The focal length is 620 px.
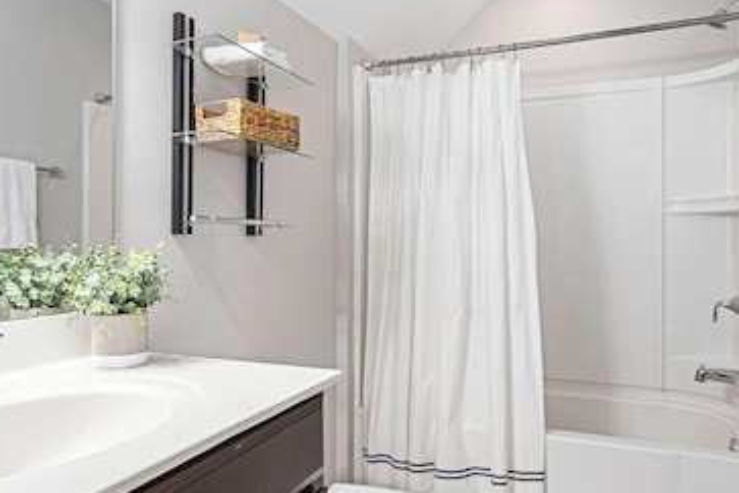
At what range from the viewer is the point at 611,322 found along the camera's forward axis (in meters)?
2.97

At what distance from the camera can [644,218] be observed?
2911mm

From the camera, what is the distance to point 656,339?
288cm

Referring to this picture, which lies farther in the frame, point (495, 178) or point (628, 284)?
point (628, 284)

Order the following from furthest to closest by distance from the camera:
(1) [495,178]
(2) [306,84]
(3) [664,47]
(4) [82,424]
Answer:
(3) [664,47]
(1) [495,178]
(2) [306,84]
(4) [82,424]

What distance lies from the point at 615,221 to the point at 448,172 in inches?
41.3

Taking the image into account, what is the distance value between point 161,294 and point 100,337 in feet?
0.57

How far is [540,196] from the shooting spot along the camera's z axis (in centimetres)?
309

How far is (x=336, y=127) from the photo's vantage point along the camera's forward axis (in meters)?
2.46

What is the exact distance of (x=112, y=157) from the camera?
1368 millimetres

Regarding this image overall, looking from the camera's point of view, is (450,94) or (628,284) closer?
(450,94)

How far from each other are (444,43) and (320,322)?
5.42ft

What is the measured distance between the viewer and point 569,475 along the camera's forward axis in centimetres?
225

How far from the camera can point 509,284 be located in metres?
2.26

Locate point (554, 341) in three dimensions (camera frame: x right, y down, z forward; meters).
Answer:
(0.89, 0.46, 3.07)

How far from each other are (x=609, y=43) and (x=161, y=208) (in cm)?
237

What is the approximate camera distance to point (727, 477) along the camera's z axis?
6.79ft

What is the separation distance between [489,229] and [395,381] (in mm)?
691

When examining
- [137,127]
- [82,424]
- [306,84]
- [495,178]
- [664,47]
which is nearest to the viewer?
[82,424]

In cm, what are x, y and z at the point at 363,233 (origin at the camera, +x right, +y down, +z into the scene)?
(-3, -5, 253)

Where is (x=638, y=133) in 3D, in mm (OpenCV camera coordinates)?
(1220, -515, 2913)

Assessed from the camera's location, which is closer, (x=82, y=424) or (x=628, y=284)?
(x=82, y=424)

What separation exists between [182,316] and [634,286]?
2173 mm
